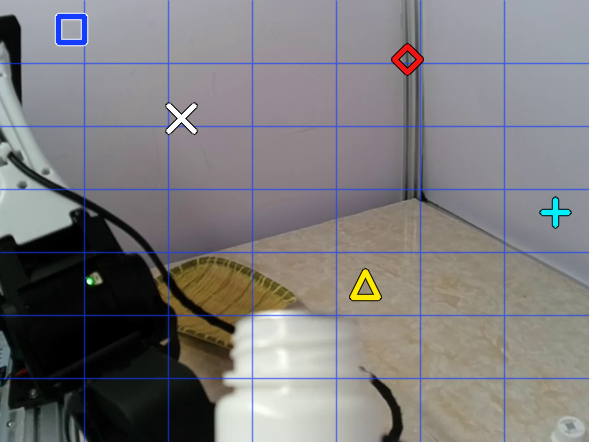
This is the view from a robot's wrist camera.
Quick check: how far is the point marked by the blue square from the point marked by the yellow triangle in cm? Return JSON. {"value_cm": 60.2}
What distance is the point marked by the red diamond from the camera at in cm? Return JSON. {"value_cm": 92.2}
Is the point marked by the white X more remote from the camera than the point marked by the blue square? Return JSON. {"value": true}
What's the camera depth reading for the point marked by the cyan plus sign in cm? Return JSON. {"value_cm": 70.5}
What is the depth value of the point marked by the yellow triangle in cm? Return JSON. {"value_cm": 70.5}
